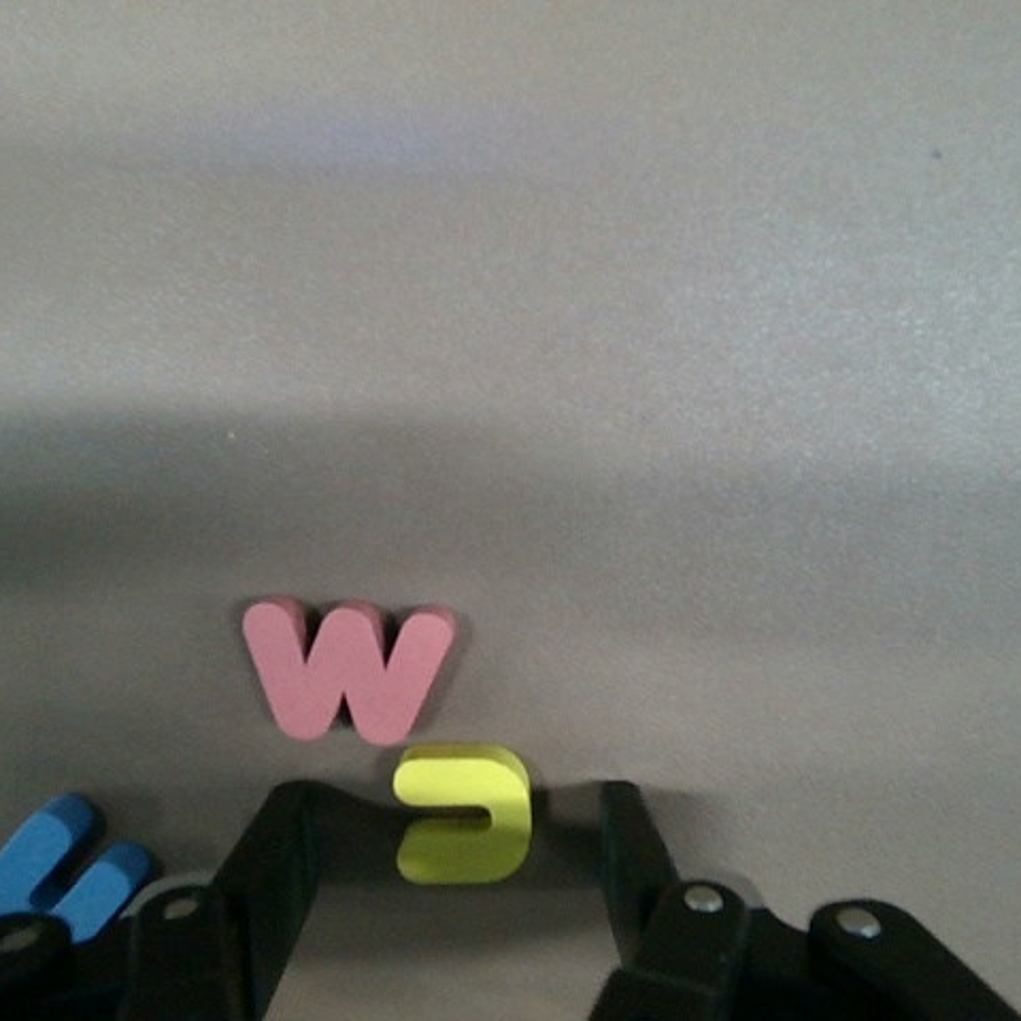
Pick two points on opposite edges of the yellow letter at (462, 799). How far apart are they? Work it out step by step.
Real span ≈ 2.5 cm
Edges: (462, 745), (462, 883)
Apparent span = 883 - 745 = 138 px
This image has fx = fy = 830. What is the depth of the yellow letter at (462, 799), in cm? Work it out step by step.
Depth = focal length · real span / apparent span = 830 · 2.5 / 138 = 15.0 cm
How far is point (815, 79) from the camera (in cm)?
13.7
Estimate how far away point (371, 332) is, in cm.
14.3
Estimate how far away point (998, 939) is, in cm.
15.3
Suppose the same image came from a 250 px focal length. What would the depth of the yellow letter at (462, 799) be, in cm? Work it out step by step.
Depth = focal length · real span / apparent span = 250 · 2.5 / 138 = 4.5 cm
